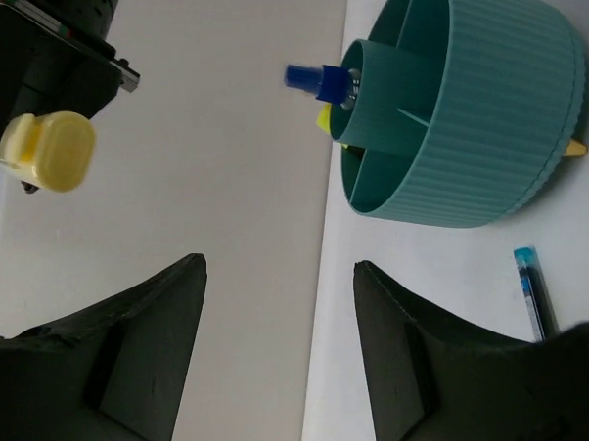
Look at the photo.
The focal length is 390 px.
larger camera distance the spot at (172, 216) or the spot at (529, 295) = the spot at (172, 216)
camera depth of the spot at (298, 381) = 642 millimeters
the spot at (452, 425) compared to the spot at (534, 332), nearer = the spot at (452, 425)
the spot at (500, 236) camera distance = 251 millimeters
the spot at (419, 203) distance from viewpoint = 215 millimeters
